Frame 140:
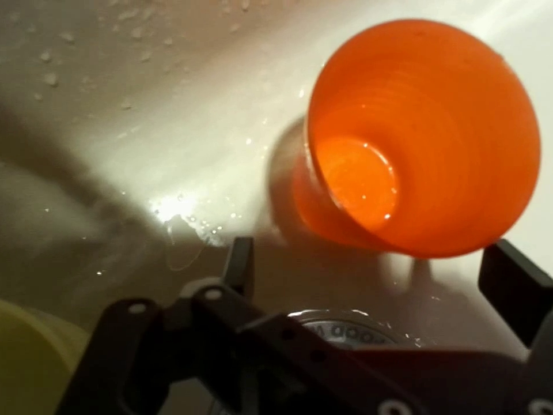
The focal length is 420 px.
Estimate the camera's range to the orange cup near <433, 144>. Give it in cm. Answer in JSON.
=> {"value_cm": 17.9}
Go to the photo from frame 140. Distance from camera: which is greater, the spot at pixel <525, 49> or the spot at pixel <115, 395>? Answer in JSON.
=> {"value": "spot at pixel <525, 49>"}
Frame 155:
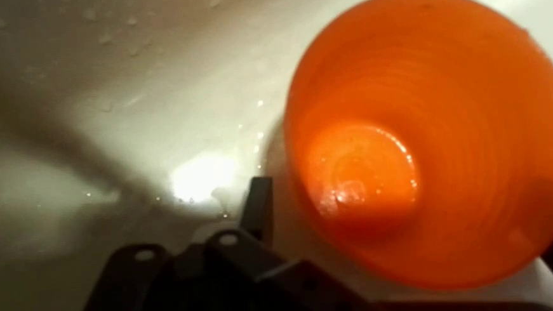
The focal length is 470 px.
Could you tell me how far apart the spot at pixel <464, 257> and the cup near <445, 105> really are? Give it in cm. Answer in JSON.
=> {"value_cm": 5.4}
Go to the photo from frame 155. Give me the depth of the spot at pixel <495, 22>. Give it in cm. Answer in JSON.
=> {"value_cm": 12.0}
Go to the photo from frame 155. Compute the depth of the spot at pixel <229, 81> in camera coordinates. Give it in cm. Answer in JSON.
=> {"value_cm": 19.5}
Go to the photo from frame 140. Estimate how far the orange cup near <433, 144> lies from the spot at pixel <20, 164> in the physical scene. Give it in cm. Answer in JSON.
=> {"value_cm": 17.8}
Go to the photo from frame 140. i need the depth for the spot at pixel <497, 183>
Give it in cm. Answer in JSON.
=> {"value_cm": 14.5}
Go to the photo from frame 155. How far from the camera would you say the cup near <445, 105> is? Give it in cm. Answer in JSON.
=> {"value_cm": 15.9}
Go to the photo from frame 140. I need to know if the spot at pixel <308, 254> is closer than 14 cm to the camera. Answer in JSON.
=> {"value": false}
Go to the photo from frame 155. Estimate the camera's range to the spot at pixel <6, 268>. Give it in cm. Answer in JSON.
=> {"value_cm": 17.3}
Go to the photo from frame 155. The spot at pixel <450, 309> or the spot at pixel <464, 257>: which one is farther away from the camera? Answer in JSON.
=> {"value": "spot at pixel <464, 257>"}
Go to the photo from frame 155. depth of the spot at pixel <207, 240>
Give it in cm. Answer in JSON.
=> {"value_cm": 11.8}
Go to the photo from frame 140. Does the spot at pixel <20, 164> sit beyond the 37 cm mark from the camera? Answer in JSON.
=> {"value": false}
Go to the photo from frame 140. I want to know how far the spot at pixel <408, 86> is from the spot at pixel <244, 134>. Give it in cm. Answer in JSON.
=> {"value_cm": 7.9}
